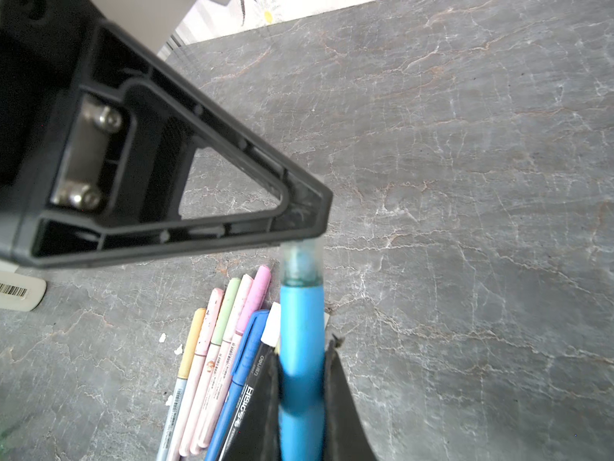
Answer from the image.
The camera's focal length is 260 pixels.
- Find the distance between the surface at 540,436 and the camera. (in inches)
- 5.8 in
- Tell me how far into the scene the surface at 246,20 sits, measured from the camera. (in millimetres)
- 529 mm
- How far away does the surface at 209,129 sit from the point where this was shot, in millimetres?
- 74 mm
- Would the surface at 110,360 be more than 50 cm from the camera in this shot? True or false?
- false
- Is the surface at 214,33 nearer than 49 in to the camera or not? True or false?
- true
